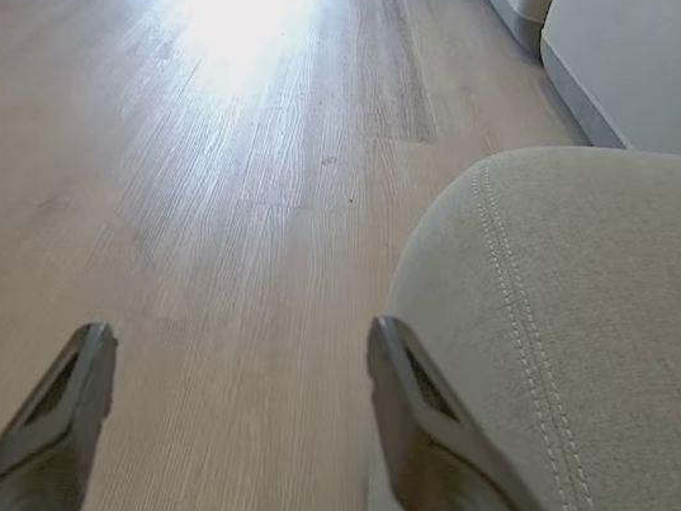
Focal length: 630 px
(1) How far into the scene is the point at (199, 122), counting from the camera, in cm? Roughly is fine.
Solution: I'd say 121 cm.
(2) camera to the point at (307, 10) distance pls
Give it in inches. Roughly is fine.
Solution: 75 in from the camera.
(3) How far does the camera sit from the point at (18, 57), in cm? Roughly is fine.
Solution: Somewhere near 136 cm.
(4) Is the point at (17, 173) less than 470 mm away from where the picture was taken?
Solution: Nope.
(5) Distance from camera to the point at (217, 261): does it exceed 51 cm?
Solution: Yep.
